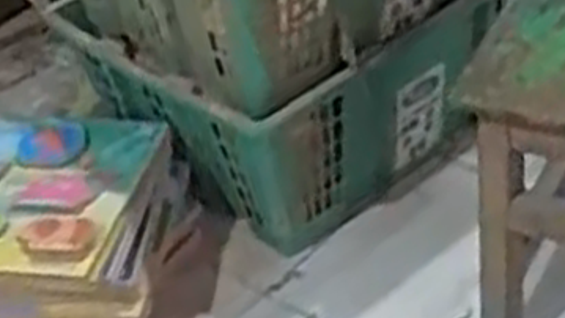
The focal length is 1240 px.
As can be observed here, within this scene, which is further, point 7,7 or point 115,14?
point 7,7

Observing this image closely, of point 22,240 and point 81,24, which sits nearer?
point 22,240

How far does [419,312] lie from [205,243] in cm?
26.6

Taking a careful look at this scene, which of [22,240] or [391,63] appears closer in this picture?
[22,240]

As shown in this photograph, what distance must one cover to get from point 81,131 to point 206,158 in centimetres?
14.4

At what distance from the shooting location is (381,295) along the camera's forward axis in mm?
1300

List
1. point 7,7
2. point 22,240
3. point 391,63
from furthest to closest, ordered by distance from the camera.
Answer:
point 7,7 > point 391,63 > point 22,240

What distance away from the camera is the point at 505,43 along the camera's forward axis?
1116 millimetres

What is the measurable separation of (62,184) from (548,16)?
51.6cm

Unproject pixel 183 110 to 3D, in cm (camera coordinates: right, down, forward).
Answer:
(-10.5, -5.1, 131.8)

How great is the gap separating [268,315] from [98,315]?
7.07 inches

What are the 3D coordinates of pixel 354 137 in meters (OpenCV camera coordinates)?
(0.080, -0.023, 1.366)

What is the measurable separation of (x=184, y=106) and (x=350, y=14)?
204mm

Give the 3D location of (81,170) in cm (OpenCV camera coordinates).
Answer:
(-21.0, 1.2, 129.3)

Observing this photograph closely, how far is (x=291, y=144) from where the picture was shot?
4.285 ft

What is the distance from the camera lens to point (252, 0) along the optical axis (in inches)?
46.05

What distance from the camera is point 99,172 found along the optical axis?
128.7 cm

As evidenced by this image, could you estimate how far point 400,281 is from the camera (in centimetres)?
130.7

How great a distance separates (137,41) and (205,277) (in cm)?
27.6

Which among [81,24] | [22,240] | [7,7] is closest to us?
[22,240]

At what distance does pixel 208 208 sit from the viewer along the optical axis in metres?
1.42

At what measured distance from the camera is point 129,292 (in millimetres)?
1229

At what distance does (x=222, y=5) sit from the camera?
1.21m
